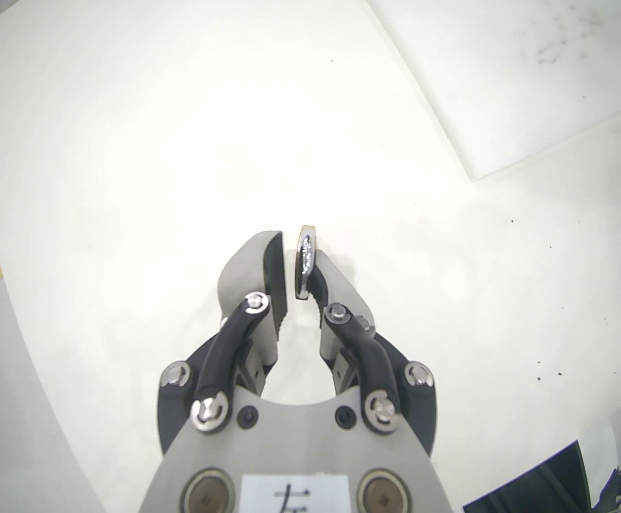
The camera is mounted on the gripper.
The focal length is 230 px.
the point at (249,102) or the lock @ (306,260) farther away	point at (249,102)
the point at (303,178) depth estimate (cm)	16.8
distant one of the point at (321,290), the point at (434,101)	point at (434,101)
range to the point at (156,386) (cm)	17.0
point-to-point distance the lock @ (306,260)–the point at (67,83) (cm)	25.0
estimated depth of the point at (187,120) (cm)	16.9
